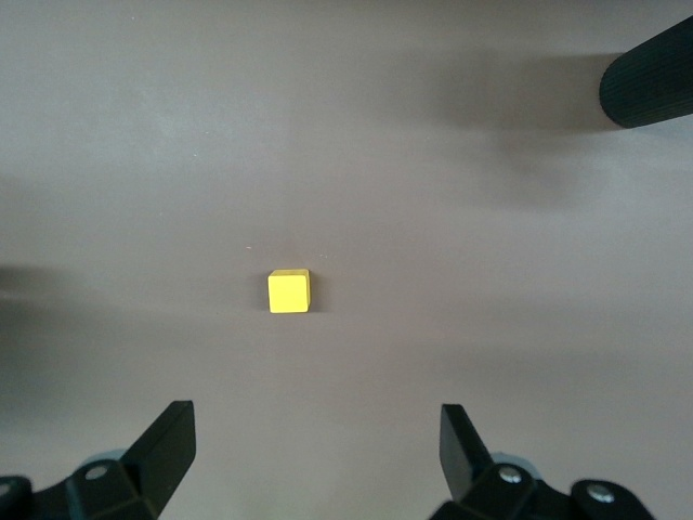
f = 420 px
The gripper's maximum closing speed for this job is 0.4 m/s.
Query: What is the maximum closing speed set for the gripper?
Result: The maximum closing speed is 0.4 m/s.
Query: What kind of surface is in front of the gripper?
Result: It is a plain, smooth grey surface.
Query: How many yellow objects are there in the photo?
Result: There is one yellow object.
Query: Need depth of the block at pixel (x=289, y=290) from the camera. [metres]
Result: Approximately 0.538 m.
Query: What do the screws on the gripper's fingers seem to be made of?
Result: Shiny metal
Query: Depth of pixel (x=454, y=397) from the viewer? [metres]
Result: That's 0.614 m.
Query: In this picture, how far from the camera is pixel (x=662, y=42)? [metres]
Result: Approximately 0.418 m.
Query: From where the camera stands, is pixel (x=210, y=18) or pixel (x=21, y=445) closer?
Result: Pixel (x=210, y=18) is the nearer one.
